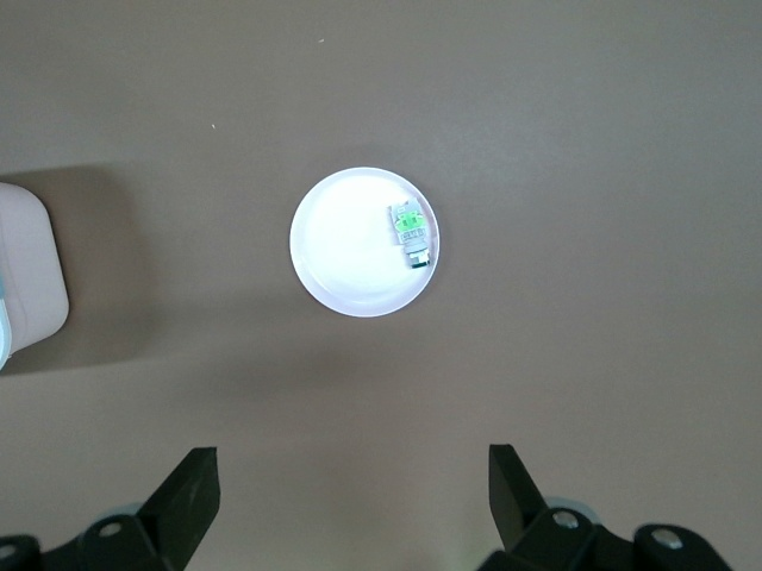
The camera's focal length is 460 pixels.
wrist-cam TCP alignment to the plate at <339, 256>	4.0 cm to the left, then 5.0 cm up
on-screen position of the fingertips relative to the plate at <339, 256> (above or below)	below
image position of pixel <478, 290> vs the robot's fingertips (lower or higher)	higher
